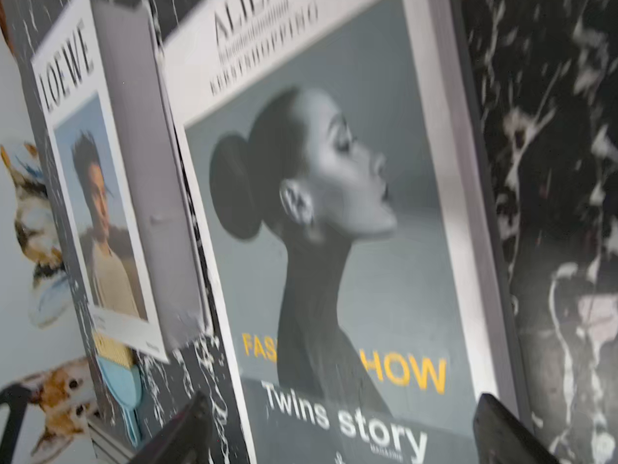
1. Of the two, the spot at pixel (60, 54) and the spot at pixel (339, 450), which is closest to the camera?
spot at pixel (339, 450)
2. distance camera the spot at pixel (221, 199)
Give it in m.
0.219
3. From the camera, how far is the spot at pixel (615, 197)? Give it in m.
0.110
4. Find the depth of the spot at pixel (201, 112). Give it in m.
0.216
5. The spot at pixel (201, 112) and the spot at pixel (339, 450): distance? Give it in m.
0.207
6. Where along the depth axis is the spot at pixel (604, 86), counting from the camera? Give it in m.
0.106
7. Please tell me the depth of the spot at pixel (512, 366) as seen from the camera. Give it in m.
0.136
